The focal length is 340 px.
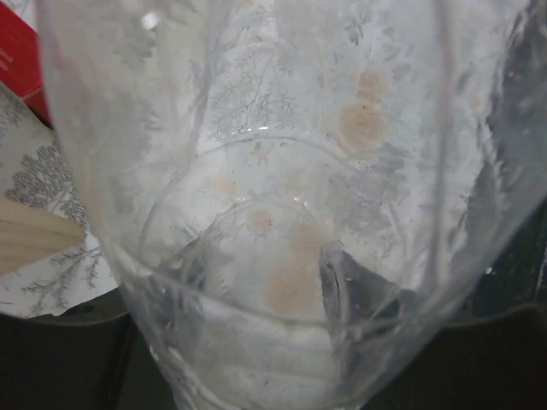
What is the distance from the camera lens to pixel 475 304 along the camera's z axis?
26.2 cm

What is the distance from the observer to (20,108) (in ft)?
0.866

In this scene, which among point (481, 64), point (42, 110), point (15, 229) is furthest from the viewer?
point (481, 64)

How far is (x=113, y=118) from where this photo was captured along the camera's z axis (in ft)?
0.877

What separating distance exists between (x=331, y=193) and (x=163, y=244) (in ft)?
0.441

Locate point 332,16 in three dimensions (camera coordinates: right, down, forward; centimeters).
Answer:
(6.0, -17.5, 30.3)

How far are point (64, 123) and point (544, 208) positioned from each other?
405 millimetres

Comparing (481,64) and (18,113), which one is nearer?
(18,113)

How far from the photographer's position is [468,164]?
0.296 metres

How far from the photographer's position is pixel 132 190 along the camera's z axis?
0.832 feet

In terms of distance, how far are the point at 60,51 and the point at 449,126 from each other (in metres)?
0.342

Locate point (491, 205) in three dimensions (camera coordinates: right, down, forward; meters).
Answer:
(0.199, -0.002, 0.293)

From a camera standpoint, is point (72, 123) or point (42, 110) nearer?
point (42, 110)

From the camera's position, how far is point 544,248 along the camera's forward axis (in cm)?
27.5

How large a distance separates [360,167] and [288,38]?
0.132 m

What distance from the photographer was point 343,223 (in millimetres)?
265

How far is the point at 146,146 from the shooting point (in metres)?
0.264

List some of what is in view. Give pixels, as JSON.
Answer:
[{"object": "small clear plastic bottle", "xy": [273, 188]}]
